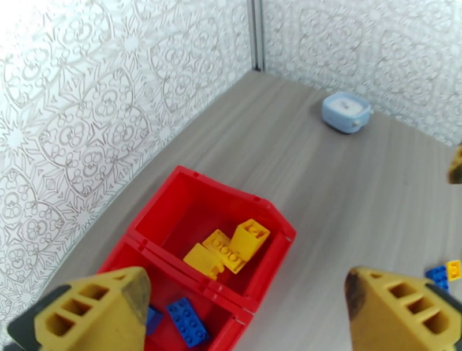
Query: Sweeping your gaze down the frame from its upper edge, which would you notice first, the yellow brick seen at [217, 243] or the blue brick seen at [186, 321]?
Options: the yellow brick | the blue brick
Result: the yellow brick
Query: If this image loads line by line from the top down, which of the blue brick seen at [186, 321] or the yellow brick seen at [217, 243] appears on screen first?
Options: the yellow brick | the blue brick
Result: the yellow brick
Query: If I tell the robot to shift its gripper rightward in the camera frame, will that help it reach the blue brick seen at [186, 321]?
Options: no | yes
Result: no
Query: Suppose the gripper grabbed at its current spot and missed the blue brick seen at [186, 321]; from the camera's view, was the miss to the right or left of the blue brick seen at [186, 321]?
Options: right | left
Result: right
